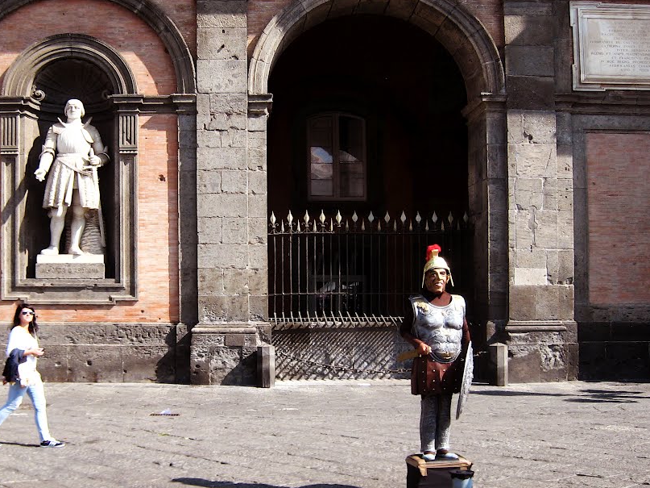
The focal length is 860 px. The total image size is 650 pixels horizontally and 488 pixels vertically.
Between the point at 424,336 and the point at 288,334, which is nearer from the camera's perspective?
the point at 424,336

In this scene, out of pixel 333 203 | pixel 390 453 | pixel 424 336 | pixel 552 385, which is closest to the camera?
pixel 424 336

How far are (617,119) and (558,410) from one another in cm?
497

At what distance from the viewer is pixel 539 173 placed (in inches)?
481

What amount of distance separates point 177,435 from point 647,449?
420cm

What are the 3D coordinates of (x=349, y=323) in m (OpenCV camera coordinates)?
(0.36, 1.16, 12.64)

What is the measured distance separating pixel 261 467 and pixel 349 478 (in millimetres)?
787

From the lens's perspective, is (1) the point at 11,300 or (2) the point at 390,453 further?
(1) the point at 11,300

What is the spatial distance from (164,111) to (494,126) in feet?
15.5

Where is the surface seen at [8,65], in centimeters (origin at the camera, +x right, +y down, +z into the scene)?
(-451, -253, 1217)

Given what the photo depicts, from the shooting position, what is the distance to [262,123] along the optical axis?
1209 cm

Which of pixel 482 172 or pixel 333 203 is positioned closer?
pixel 482 172

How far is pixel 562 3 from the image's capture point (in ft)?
40.8

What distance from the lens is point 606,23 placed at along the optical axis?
1251cm

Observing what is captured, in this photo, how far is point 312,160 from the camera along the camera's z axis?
1698 cm

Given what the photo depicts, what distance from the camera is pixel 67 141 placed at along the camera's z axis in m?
12.0

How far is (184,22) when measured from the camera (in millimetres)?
12082

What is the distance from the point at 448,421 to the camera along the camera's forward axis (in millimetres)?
5639

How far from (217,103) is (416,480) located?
25.2ft

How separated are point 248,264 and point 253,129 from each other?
191cm

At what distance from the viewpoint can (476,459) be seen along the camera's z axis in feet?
22.6

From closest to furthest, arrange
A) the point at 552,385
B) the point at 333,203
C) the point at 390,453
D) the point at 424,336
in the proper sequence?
1. the point at 424,336
2. the point at 390,453
3. the point at 552,385
4. the point at 333,203

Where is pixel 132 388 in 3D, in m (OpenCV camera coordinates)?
(-2.57, 1.93, 11.48)
